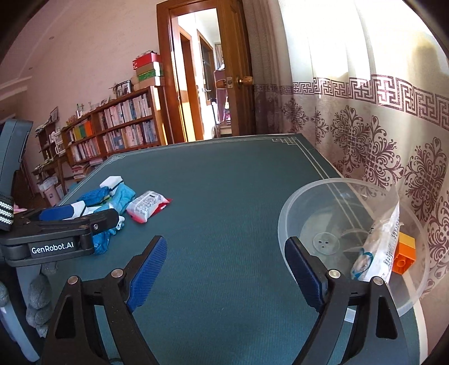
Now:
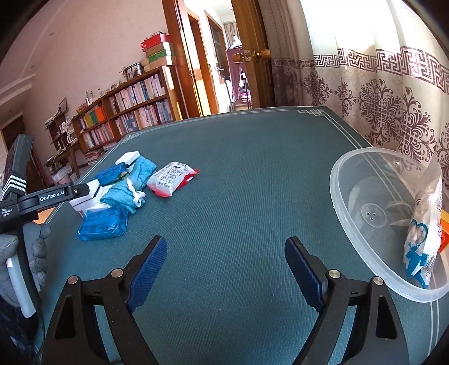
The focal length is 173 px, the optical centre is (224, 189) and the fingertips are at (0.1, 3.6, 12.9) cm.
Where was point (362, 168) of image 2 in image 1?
[321, 199]
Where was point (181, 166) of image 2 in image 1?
[155, 196]
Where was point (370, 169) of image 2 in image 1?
[331, 198]
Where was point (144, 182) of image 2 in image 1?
[123, 207]
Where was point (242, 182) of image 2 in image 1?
[211, 211]
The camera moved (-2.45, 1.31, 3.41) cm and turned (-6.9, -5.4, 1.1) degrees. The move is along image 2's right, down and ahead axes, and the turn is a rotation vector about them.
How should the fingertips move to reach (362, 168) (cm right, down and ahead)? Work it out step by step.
In image 1: (321, 199)
Lens distortion: too large to triangulate
Depth ~ 18.4 cm
Right of the camera ~ 19.3 cm
Down from the camera ~ -2.9 cm
Offset = (right, down, depth) - fingertips = (19.3, -2.9, 18.4) - (0.1, 3.6, 12.9) = (19.2, -6.5, 5.5) cm
Between the fingers? no
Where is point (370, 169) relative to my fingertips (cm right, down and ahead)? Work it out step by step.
In image 1: (331, 198)
Lens distortion: too large to triangulate
Depth ~ 18.5 cm
Right of the camera ~ 21.3 cm
Down from the camera ~ -3.0 cm
Offset = (right, down, depth) - fingertips = (21.3, -3.0, 18.5) - (0.1, 3.6, 12.9) = (21.2, -6.6, 5.6) cm
Between the fingers? no
